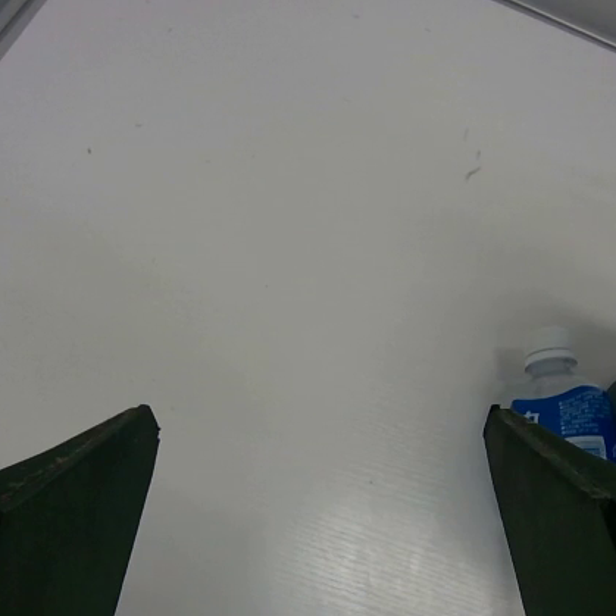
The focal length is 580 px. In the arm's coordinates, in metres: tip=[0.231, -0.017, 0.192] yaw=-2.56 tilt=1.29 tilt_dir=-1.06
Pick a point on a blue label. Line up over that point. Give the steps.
Blue label: pixel (579, 415)
Spot straight below the gripper: (250, 517)
Gap right in the image ≈ 0.178 m
Gap up in the image ≈ 0.053 m
Image right, in the arm's axes = (cos(yaw), sin(yaw)) = (cos(-2.56), sin(-2.56)) = (-0.836, -0.549)
Image up, in the arm's axes = (-sin(yaw), cos(yaw)) = (0.549, -0.836)
Move = gap right * image right + gap up * image up = 0.178 * (-0.836, -0.549) + 0.053 * (0.549, -0.836) = (-0.120, -0.142) m
Goal = tip + move = (0.231, -0.017) + (-0.120, -0.142) = (0.111, -0.159) m
Distance to move = sqrt((-0.120)^2 + (-0.142)^2) = 0.186 m
Already lined up (within 0.02 m)? 0.186 >= 0.02, so no
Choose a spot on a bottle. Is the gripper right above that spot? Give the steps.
Bottle: pixel (556, 399)
Spot straight below the gripper: (250, 517)
Gap right in the image ≈ 0.172 m
Gap up in the image ≈ 0.065 m
Image right, in the arm's axes = (cos(yaw), sin(yaw)) = (cos(-2.56), sin(-2.56)) = (-0.836, -0.549)
Image up, in the arm's axes = (-sin(yaw), cos(yaw)) = (0.549, -0.836)
Move = gap right * image right + gap up * image up = 0.172 * (-0.836, -0.549) + 0.065 * (0.549, -0.836) = (-0.108, -0.149) m
Goal = tip + move = (0.231, -0.017) + (-0.108, -0.149) = (0.123, -0.166) m
Distance to move = sqrt((-0.108)^2 + (-0.149)^2) = 0.184 m
Lined up (within 0.02 m)? 0.184 >= 0.02, so no
